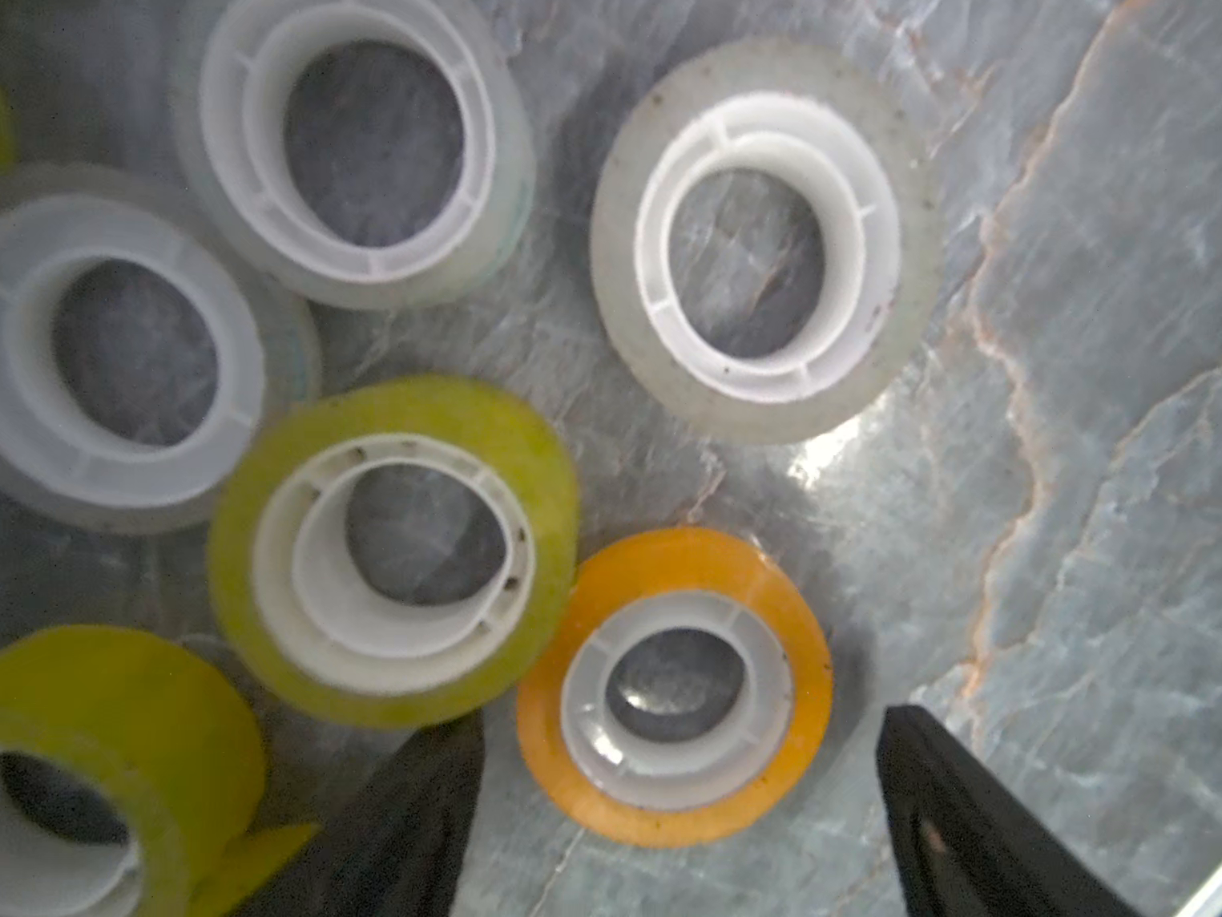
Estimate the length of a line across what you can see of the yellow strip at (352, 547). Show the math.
Real span ~ 4.7 cm
Opposite edges: (210, 537), (575, 563)
Apparent span = sqrt((575 - 210)**2 + (563 - 537)**2) = 366 px
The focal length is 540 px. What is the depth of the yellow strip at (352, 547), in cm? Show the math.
Depth = focal length * real span / apparent span = 540 * 4.7 / 366 = 6.9 cm
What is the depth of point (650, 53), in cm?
7.9
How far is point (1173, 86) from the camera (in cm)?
8.8
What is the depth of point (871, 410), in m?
0.09
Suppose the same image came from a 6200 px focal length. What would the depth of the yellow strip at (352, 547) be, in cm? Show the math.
Depth = focal length * real span / apparent span = 6200 * 4.7 / 366 = 79.6 cm
